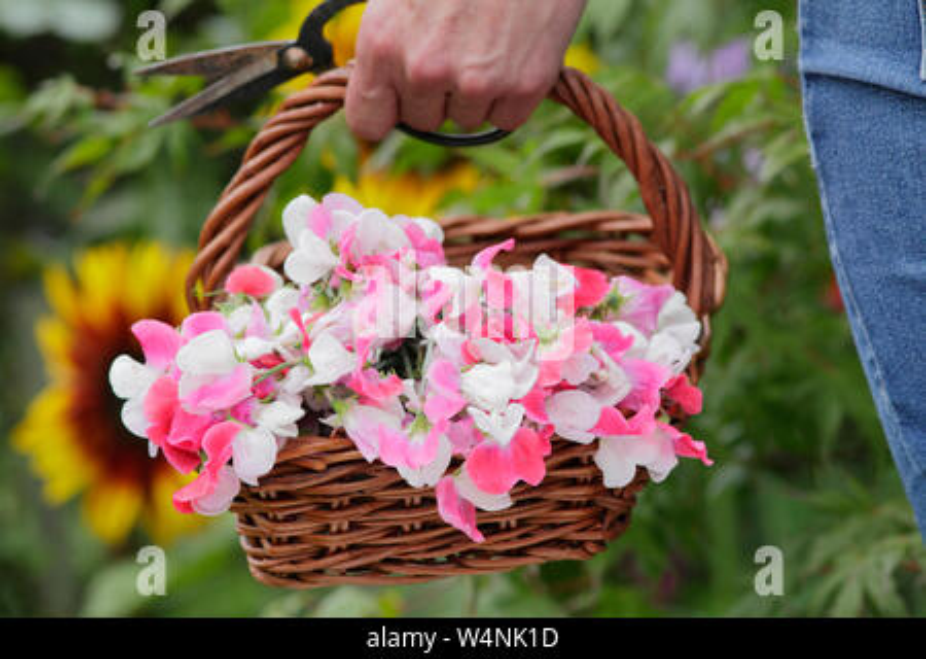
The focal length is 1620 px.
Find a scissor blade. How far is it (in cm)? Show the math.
Position in the image: (215, 60)
Edge pixels: (138, 75), (291, 44)
Size in pixels = √((291 − 138)² + (75 − 44)²) = 156 px
Actual size ≈ 6.3 cm
Distance from the camera = focal length × actual size ÷ size in pixels = 1620 × 6.3 ÷ 156 = 65.4 cm
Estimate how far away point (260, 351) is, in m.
0.57
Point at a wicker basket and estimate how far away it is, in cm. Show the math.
Position in the image: (373, 499)
Edge pixels: (299, 585), (636, 120)
Size in pixels = √((636 − 299)² + (585 − 120)²) = 574 px
Actual size ≈ 21.2 cm
Distance from the camera = focal length × actual size ÷ size in pixels = 1620 × 21.2 ÷ 574 = 59.8 cm
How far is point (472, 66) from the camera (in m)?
0.57
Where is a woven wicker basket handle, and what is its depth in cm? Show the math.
Position in the image: (571, 93)
Edge pixels: (233, 180), (686, 192)
Size in pixels = √((686 − 233)² + (192 − 180)²) = 453 px
Actual size ≈ 17.5 cm
Distance from the camera = focal length × actual size ÷ size in pixels = 1620 × 17.5 ÷ 453 = 62.6 cm
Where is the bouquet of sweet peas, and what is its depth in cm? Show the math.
Position in the image: (414, 367)
Edge pixels: (114, 363), (686, 367)
Size in pixels = √((686 − 114)² + (367 − 363)²) = 572 px
Actual size ≈ 20.3 cm
Distance from the camera = focal length × actual size ÷ size in pixels = 1620 × 20.3 ÷ 572 = 57.5 cm
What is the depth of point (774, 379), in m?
0.87
